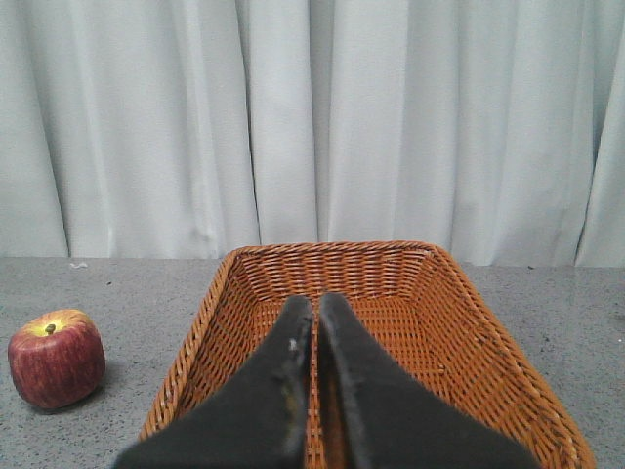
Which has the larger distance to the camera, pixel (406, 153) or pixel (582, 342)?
Pixel (406, 153).
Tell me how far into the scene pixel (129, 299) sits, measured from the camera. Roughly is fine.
0.57 metres.
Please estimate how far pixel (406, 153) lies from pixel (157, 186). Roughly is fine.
0.34 metres.
